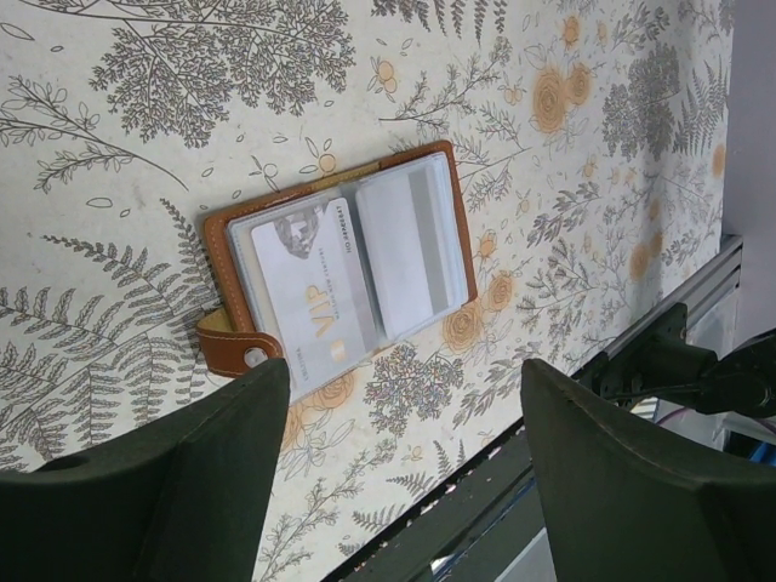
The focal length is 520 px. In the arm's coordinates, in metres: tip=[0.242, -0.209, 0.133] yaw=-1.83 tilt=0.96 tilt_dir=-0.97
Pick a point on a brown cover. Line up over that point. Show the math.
Brown cover: at (228, 336)
Where the gripper would land: (232, 300)
Error right in the picture ~ -0.010 m
Error up in the picture ~ -0.011 m
Picture right, in the arm's axes = (cos(yaw), sin(yaw)) = (cos(-1.83), sin(-1.83)) = (-0.256, -0.967)
Picture up, in the arm's axes = (-sin(yaw), cos(yaw)) = (0.967, -0.256)
Move = error right * picture right + error up * picture up = -0.010 * (-0.256, -0.967) + (-0.011) * (0.967, -0.256) = (-0.008, 0.012) m
Target = tip + move = (0.242, -0.209) + (-0.008, 0.012) = (0.234, -0.197) m
Distance to move = sqrt((-0.008)**2 + 0.012**2) = 0.014 m
Lined up before the move (within 0.02 m)? 0.014 < 0.02, so yes
